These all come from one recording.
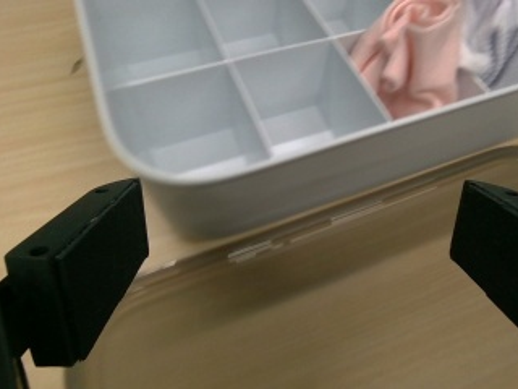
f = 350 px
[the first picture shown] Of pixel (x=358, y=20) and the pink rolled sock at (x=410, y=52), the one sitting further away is pixel (x=358, y=20).
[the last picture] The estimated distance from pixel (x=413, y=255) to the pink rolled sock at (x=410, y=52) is 110mm.
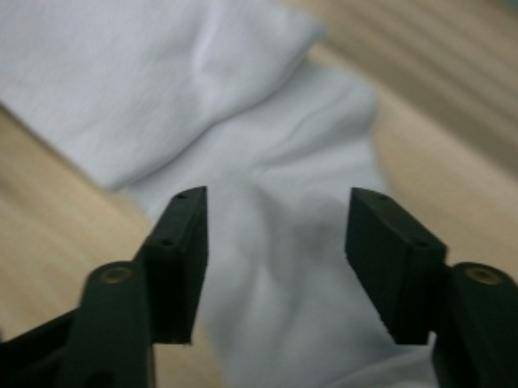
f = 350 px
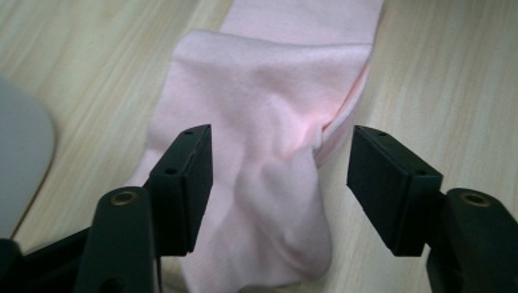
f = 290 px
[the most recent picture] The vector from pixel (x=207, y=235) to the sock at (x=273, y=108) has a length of 53mm.
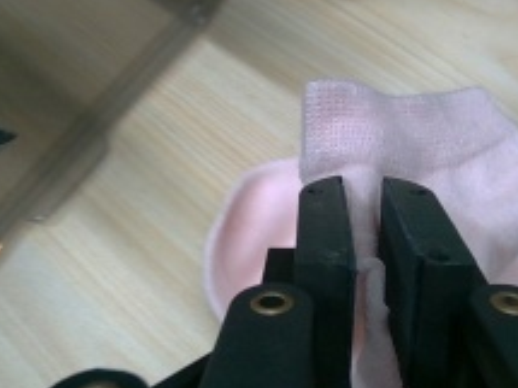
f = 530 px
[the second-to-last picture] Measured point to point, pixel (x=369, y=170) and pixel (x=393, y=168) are 13mm apart.
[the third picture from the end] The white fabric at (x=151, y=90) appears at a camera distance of 132mm.
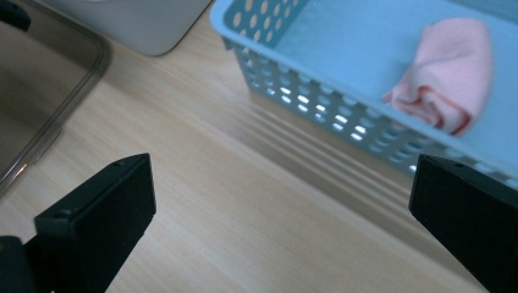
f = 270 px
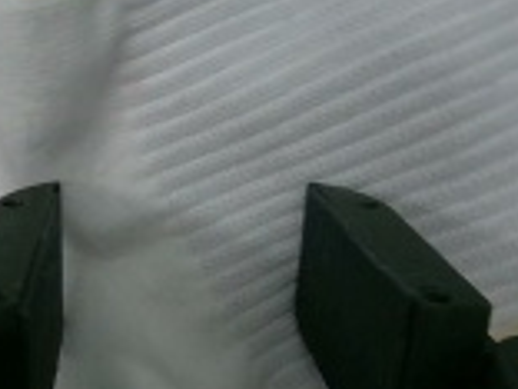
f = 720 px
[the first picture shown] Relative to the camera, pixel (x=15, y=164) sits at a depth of 221mm.
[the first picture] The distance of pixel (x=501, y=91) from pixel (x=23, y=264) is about 183mm.
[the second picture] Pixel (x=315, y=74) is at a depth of 124mm.
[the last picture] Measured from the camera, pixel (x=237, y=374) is 115mm away.
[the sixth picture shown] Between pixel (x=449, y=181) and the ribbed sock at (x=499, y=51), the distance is 21mm.
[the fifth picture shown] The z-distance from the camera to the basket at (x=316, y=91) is 167mm.
